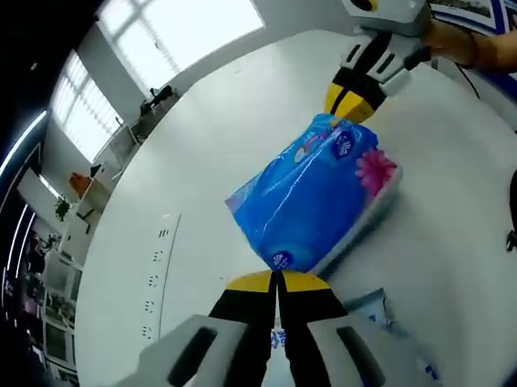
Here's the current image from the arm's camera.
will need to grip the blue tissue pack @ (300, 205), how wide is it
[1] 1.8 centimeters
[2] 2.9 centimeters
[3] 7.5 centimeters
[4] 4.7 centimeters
[3]
